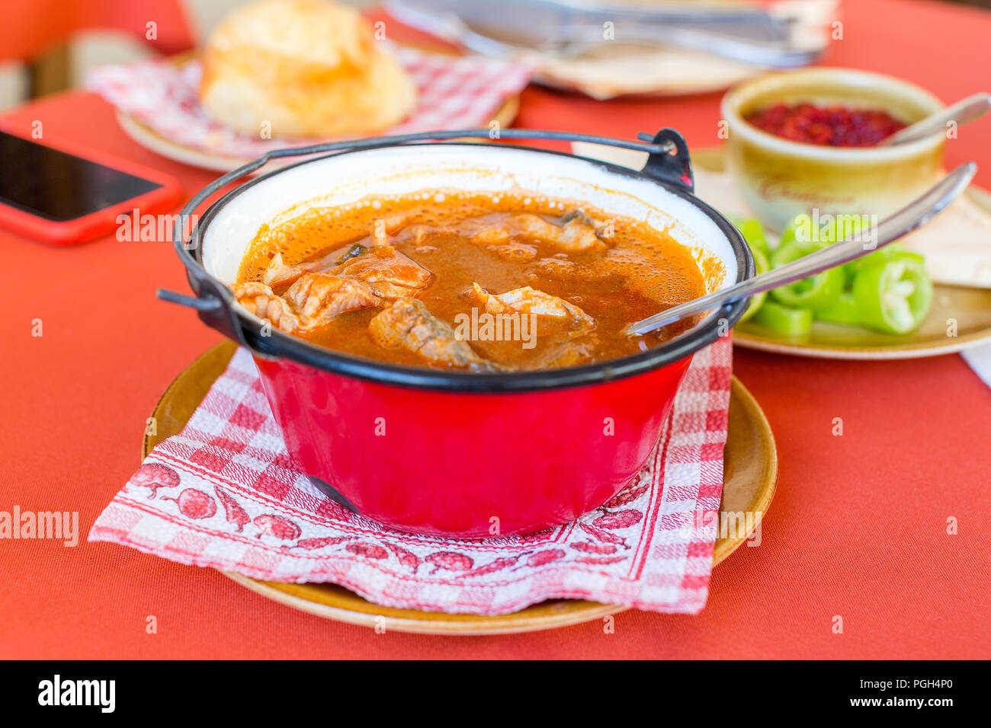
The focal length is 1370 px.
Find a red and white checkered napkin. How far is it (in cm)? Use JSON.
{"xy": [386, 566], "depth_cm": 43.5}
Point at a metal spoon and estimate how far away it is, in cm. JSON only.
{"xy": [826, 253], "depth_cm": 44.6}
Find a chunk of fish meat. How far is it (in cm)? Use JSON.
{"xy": [423, 336], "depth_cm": 45.0}
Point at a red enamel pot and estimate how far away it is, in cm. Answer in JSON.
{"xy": [463, 415], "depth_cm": 41.2}
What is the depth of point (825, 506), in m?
0.49
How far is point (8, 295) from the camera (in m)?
0.61
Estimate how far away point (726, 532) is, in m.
0.45
